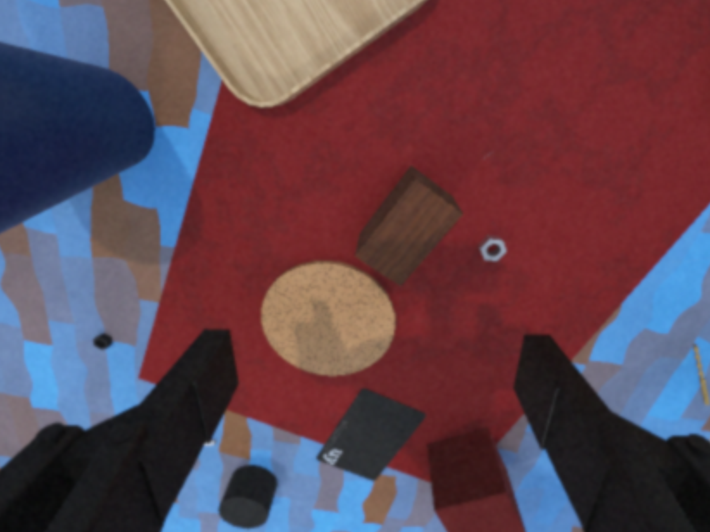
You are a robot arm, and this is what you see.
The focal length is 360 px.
<question>Looking at the image, how far left or right of the fingertips is the card in centimeters?</question>
<answer>Close to 0.6 centimetres left.</answer>
<question>How far do I shift left or right to line up with the block seen at (406, 227) in centimeters?</question>
<answer>Estimate: 1.4 centimetres right.</answer>
<question>What is the forward (approach-axis) distance from the jaw tips to the drill bit in centimeters?</question>
<answer>Roughly 9.9 centimetres ahead of the tips.</answer>
<question>Say whether the nut seen at (494, 253) is less than 26 centimetres from the pincer tips.</question>
<answer>yes</answer>
<question>how far left right up down to get on the cube seen at (474, 491)
Use centimeters.</question>
<answer>I'd say 6.3 centimetres right and 16.0 centimetres down.</answer>
<question>Need the left-right offset of the nut seen at (102, 344) wrt the fingertips. Use centimeters.</question>
<answer>I'd say 19.0 centimetres left.</answer>
<question>Where does the drill bit sit, left or right, with respect to the gripper?</question>
<answer>Right.</answer>
